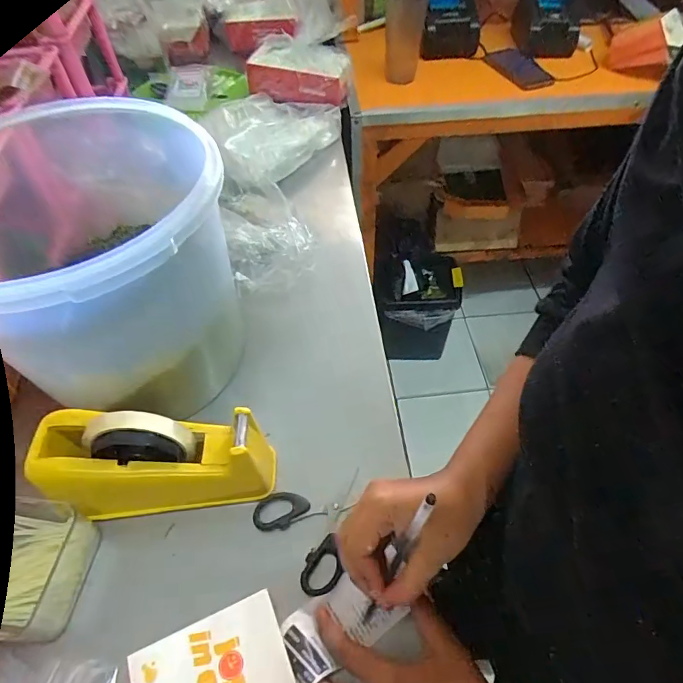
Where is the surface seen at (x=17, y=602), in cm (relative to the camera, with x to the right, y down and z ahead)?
(-27.1, 21.8, 38.6)

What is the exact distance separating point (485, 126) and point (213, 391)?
79.5 centimetres

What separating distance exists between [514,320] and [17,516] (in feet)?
4.977

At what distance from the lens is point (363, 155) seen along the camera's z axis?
3.165ft

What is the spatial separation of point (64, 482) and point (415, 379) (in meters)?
1.230

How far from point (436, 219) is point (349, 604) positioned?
1159 mm

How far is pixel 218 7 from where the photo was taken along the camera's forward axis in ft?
3.830

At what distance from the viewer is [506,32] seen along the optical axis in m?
1.117

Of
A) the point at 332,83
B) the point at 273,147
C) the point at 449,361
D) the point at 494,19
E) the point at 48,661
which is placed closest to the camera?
the point at 48,661

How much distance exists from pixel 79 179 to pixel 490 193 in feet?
3.760

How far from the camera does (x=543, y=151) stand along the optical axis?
1.352 meters

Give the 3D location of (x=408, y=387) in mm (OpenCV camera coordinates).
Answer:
(219, 150, 1512)

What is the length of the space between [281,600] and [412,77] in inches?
41.05

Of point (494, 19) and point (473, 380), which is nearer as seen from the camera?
point (494, 19)

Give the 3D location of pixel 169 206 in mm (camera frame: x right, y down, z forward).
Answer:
(-239, -187, 640)

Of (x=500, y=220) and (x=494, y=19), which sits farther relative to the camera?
(x=500, y=220)

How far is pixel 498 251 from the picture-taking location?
148.3 cm

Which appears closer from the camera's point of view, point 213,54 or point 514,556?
point 514,556

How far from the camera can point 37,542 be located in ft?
1.349

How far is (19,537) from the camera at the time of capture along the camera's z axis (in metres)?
0.409

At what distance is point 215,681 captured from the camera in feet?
1.064

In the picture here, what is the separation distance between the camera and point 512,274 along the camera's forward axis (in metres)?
1.567

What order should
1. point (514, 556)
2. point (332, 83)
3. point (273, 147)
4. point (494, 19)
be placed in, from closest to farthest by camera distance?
point (514, 556) → point (273, 147) → point (332, 83) → point (494, 19)
